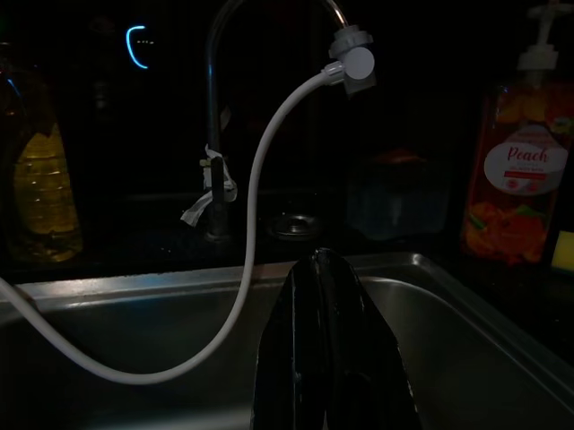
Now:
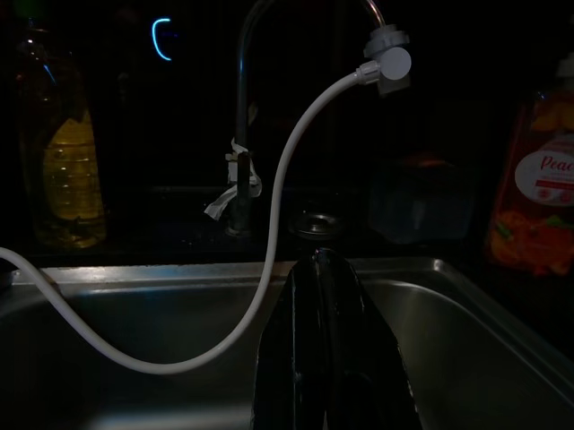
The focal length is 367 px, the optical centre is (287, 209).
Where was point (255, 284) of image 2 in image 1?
[235, 288]
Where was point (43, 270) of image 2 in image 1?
[18, 287]
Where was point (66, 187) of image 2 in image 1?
[38, 201]
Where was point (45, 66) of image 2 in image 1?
[9, 80]
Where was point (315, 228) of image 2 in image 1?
[294, 229]
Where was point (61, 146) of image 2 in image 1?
[30, 160]
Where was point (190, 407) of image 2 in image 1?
[177, 415]
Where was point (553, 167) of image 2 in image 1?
[519, 157]
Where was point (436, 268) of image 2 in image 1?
[415, 262]
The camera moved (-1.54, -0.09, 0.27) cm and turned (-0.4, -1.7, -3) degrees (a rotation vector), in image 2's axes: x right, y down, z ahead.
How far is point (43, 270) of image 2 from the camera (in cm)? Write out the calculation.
Same point in image 1: (18, 287)
Lens distortion: small
With the camera's turn undone = (18, 287) rotated by (0.4, 1.7, 3) degrees = (31, 269)
Shift in x = 31 − 43 = -12 px
Pixels from centre = 31 − 287 = -256 px
Depth = (focal length × move right − pixels from centre × move ahead) / shift = (367 × (-1.54) − (-256) × 0.27) / (-12) = (-565.18 − (-69.12)) / (-12) = -496.06 / (-12) = 41.3 cm
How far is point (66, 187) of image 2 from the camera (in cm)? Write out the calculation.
Same point in image 1: (38, 201)
Lens distortion: small
With the camera's turn undone = (38, 201) rotated by (0.4, 1.7, 3) degrees = (54, 186)
Shift in x = 54 − 66 = -12 px
Pixels from centre = 54 − 287 = -233 px
Depth = (focal length × move right − pixels from centre × move ahead) / shift = (367 × (-1.54) − (-233) × 0.27) / (-12) = (-565.18 − (-62.91)) / (-12) = -502.27 / (-12) = 41.9 cm
